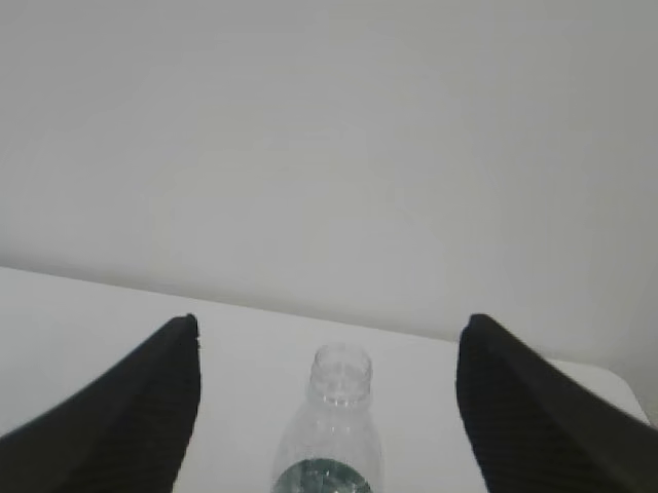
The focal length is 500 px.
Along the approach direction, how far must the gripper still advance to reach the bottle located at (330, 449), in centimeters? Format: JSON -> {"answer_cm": 9.3}
